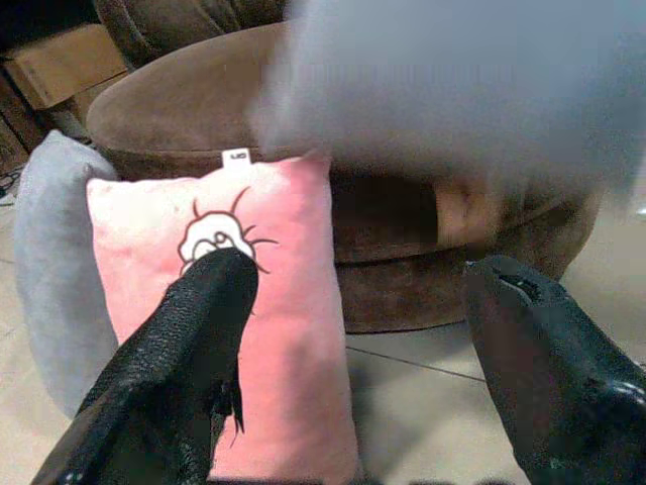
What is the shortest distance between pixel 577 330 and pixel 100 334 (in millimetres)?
594

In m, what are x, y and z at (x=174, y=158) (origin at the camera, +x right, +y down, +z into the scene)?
(-0.172, -0.094, 0.462)

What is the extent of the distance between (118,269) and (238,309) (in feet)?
1.187

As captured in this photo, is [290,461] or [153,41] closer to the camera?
[290,461]

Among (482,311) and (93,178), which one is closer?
(482,311)

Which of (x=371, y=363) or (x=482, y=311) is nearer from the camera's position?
(x=482, y=311)

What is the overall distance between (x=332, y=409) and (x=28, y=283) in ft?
1.379

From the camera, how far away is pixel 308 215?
1.169 feet

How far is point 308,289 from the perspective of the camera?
0.372m

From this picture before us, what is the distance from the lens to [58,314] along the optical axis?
1.719 feet

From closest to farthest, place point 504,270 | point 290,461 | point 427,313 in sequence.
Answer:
point 504,270, point 290,461, point 427,313

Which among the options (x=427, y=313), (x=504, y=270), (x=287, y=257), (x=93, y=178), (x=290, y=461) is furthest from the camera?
(x=427, y=313)

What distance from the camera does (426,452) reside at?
1.652 ft

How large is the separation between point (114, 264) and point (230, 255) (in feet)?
1.178

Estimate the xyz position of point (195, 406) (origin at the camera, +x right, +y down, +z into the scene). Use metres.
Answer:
(-0.021, 0.027, 0.067)

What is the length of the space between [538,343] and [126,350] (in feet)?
0.221

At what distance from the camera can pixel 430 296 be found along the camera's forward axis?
537 millimetres

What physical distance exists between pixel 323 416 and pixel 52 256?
0.370 m

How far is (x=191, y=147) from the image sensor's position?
17.44 inches

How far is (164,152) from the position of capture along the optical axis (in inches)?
18.42

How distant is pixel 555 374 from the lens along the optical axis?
6.6 cm

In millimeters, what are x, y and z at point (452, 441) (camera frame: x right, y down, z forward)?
(153, 244, 507)

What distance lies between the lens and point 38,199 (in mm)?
476
